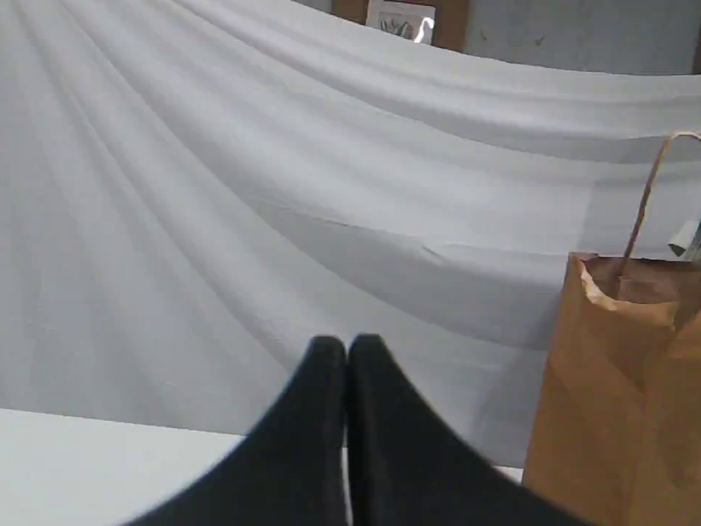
Operator: Depth reading at pixel (169, 300)?
Robot: About 1.178 m.
Operator: From where the camera sits, does pixel (282, 309) lie nearer than pixel (22, 79)? Yes or no?
Robot: No.
Operator: How far back from the lens is pixel (163, 52)?
Robot: About 1.088 m.
Operator: Can you see whether pixel (459, 333) or pixel (319, 27) is farther from the camera?
Robot: Pixel (459, 333).
